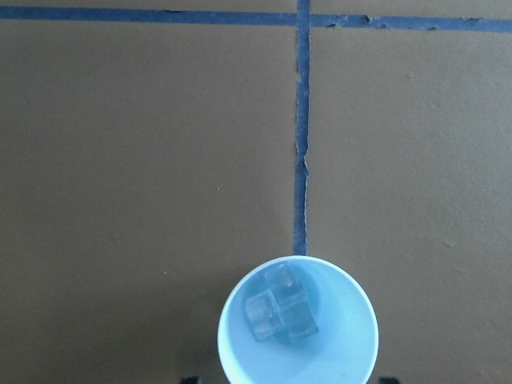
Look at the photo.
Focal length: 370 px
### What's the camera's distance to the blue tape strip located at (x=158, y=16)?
around 27.5 cm

